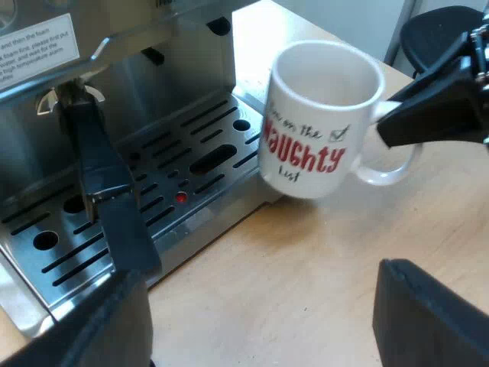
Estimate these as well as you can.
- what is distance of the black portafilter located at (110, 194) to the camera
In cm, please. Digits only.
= 23.2
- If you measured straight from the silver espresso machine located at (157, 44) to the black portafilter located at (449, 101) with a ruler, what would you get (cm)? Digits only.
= 25.0
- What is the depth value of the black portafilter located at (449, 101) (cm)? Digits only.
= 28.8
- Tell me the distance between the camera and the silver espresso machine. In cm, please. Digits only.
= 41.0
